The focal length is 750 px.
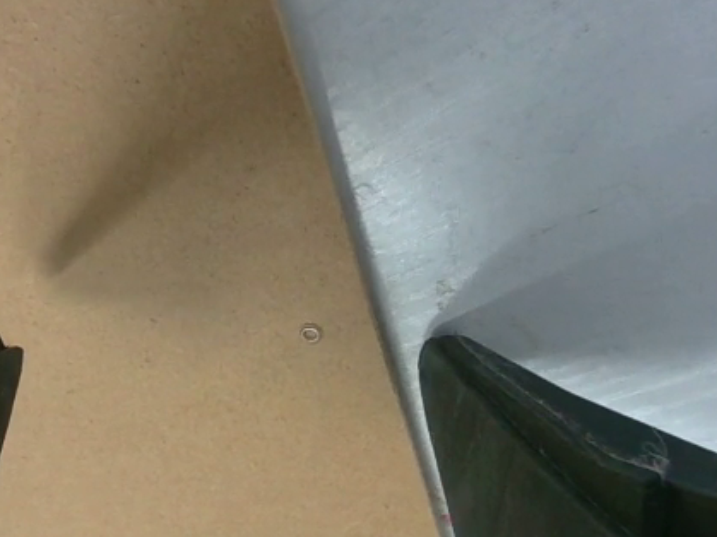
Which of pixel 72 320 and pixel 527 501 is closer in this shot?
pixel 527 501

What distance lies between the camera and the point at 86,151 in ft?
0.454

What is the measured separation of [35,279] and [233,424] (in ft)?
0.202

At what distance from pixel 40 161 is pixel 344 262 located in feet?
0.212

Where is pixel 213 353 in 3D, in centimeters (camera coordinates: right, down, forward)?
(-3.4, 2.0, 17.1)

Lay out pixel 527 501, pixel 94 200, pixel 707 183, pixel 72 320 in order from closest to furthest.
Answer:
pixel 527 501 < pixel 707 183 < pixel 94 200 < pixel 72 320

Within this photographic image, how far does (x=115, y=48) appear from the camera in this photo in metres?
0.123

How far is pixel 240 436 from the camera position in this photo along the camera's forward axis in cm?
19.0

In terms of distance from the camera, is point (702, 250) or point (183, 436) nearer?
point (702, 250)

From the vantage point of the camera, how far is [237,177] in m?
0.136

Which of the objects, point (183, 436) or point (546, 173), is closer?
point (546, 173)

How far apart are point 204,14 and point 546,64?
53mm

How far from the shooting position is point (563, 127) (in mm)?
122

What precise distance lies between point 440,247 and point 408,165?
1.8 cm

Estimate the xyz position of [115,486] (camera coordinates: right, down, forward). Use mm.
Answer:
(-73, 66, 217)

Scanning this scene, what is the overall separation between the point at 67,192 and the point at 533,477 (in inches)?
4.05

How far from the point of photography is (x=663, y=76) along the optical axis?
11.4 cm

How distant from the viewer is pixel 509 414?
110 mm

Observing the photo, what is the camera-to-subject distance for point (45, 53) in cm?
12.6

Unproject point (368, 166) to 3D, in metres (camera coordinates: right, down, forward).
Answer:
(0.001, -0.018, 0.132)

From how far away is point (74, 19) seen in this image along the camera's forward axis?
0.121m

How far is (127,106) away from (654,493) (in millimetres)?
102

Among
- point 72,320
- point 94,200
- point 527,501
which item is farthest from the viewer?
point 72,320
